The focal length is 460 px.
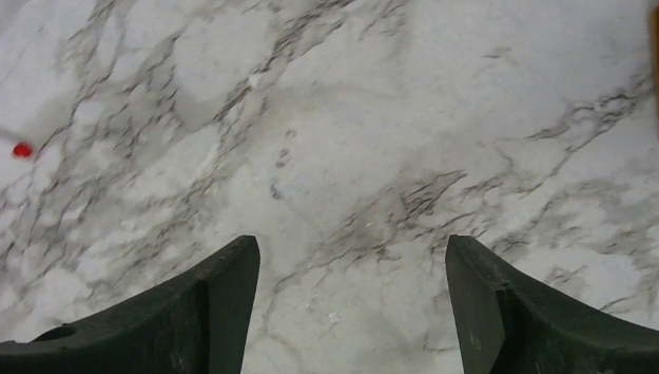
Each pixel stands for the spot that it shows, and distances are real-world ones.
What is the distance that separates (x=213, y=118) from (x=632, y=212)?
0.245 meters

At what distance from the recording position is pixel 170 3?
268 mm

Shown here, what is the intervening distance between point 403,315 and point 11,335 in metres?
0.270

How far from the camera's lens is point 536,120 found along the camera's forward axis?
0.240 m

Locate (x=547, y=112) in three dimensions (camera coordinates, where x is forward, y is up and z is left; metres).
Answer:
(0.238, 0.040, -0.119)

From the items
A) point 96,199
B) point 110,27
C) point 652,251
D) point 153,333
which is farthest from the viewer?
point 96,199

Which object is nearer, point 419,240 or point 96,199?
point 419,240

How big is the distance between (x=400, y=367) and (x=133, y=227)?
7.43 inches

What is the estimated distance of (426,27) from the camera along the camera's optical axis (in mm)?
243

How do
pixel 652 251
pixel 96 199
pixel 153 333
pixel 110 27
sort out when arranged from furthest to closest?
pixel 96 199, pixel 110 27, pixel 652 251, pixel 153 333

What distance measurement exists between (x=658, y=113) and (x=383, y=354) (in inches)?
8.24

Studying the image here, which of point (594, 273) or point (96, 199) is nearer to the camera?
point (594, 273)

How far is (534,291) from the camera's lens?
92 mm

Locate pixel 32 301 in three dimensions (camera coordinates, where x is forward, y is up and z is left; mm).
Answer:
(324, -77, 198)

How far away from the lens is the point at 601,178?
23.8 cm

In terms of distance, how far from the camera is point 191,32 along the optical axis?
269 millimetres

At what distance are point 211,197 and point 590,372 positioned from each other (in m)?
0.254

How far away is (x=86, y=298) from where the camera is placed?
12.42 inches

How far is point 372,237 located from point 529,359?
196mm

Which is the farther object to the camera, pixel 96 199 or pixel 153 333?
pixel 96 199

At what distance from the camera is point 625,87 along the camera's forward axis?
22.8 cm

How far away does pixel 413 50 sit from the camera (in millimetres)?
246

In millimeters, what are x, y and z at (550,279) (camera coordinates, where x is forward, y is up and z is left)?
(254, -54, -129)
